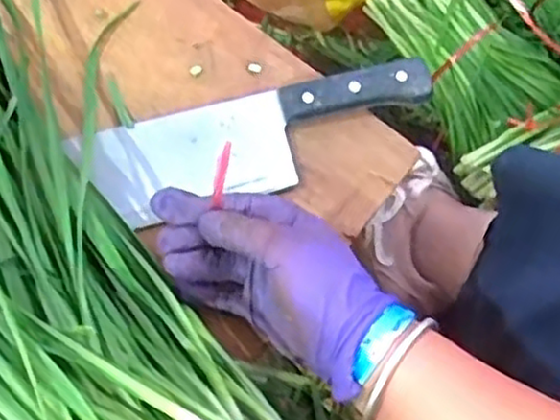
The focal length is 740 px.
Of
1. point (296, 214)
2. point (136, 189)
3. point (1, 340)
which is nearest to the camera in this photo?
point (1, 340)

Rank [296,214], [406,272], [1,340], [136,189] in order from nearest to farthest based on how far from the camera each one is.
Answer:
[1,340]
[296,214]
[136,189]
[406,272]

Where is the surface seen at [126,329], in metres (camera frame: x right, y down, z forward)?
(-0.085, 0.066, 0.406)

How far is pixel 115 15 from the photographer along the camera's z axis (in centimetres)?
52.2

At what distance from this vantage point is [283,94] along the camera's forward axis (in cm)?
49.0

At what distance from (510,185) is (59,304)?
32.9cm

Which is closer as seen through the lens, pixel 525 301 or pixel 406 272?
pixel 525 301

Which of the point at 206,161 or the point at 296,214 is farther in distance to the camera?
the point at 206,161

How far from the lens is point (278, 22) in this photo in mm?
840

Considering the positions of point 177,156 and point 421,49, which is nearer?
point 177,156

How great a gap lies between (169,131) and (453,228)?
10.89 inches

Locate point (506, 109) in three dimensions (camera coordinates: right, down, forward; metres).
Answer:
(0.205, -0.091, 0.674)

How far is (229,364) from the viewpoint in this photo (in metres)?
0.43

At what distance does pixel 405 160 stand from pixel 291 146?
0.08 m

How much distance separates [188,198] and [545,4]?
1.473ft

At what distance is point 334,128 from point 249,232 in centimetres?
12.6

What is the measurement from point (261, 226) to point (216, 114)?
116mm

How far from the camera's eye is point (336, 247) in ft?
1.33

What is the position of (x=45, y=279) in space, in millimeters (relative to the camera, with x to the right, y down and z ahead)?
(-127, 38, 396)

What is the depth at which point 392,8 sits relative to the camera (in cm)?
71.4

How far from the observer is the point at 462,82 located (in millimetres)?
686

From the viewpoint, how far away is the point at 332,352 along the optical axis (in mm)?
381

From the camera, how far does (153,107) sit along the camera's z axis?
0.50 m
